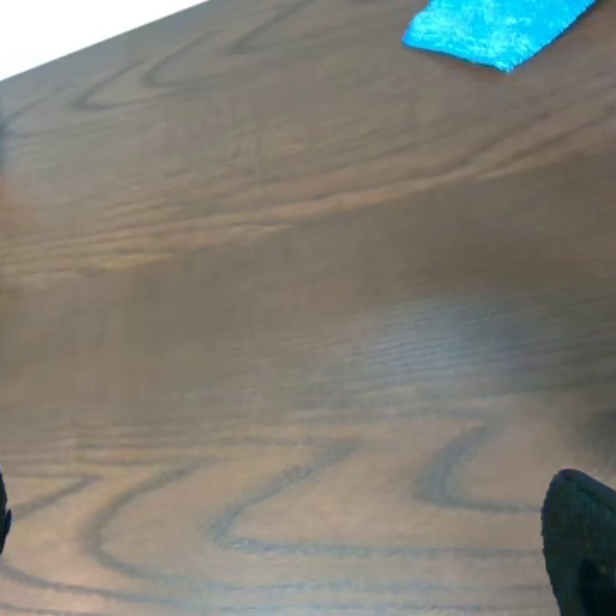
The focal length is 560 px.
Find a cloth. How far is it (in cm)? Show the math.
Pixel: (493, 33)
Edge pixels: (406, 35), (558, 35)
Apparent size = 558 − 406 = 152 px
True size ≈ 12.1 cm
Depth = focal length × true size / apparent size = 560 × 12.1 / 152 = 44.6 cm
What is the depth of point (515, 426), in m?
0.325
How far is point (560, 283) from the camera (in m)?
0.353
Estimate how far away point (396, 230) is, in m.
0.411
